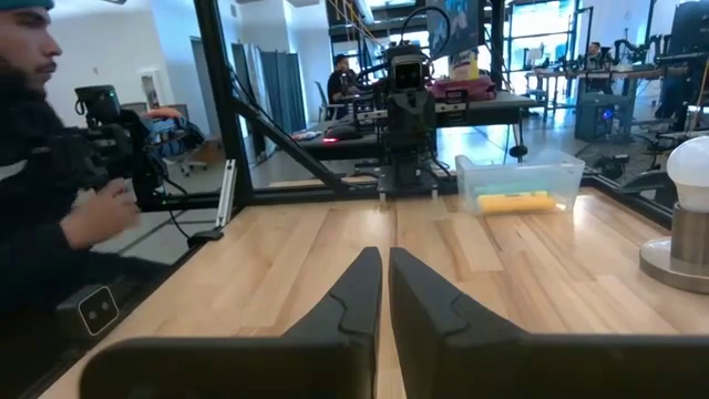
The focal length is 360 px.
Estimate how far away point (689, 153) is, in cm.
36.4
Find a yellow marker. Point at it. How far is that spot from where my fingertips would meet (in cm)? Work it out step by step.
Where the fingertips would meet: pixel (386, 262), depth ≈ 10.9 cm
Yellow marker: pixel (535, 200), depth ≈ 60.4 cm
Forward = object depth − fingertip depth = 60.4 − 10.9 = 49.5 cm
Right of the fingertips ≈ 30.0 cm
Down from the fingertips ≈ -2.0 cm
Total distance = √(forward² + right² + down²) = √(49.5² + 30.0² + (-2.0)²) = 57.9 cm
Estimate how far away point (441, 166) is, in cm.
78.8
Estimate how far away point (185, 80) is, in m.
4.648
